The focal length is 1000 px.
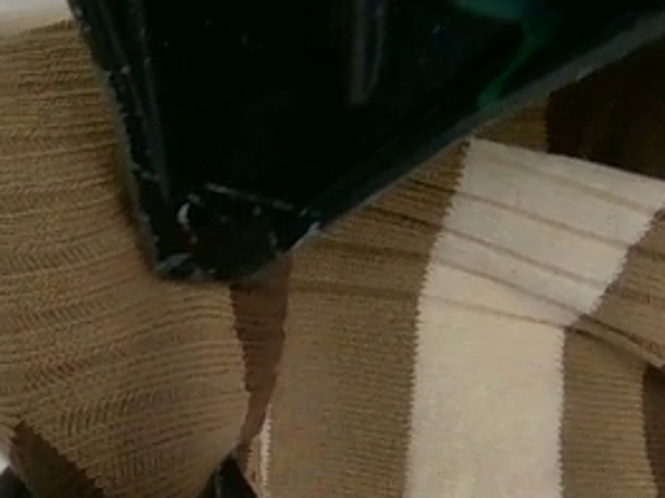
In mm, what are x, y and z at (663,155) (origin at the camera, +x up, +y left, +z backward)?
(13, -46, -152)

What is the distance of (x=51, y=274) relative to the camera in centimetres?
10.8

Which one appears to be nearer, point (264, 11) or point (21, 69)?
point (264, 11)

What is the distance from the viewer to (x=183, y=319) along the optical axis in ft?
0.383

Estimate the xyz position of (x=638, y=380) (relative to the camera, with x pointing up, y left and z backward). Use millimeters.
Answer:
(-20, -44, -154)

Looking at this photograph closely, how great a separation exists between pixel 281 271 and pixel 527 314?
37mm

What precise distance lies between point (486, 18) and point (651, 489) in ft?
0.323

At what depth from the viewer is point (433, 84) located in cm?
8.7

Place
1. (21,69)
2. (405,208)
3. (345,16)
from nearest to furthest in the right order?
1. (345,16)
2. (21,69)
3. (405,208)

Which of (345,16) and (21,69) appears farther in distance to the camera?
(21,69)

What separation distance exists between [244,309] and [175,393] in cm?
1.7

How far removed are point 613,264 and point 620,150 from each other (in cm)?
1.7

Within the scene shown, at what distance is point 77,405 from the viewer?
0.361 feet

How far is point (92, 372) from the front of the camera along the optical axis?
0.111 metres

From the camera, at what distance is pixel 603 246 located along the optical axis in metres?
0.145

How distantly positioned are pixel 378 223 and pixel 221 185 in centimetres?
4.5

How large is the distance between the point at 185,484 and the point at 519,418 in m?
0.057

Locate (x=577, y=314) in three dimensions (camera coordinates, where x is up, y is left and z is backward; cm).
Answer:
(-1.0, -3.4, -15.0)

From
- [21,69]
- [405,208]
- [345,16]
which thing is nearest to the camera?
[345,16]

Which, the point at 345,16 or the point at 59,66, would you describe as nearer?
the point at 345,16

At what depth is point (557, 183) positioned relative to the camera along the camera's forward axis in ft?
0.468

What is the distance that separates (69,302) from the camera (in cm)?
10.9

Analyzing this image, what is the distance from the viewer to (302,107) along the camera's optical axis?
90mm
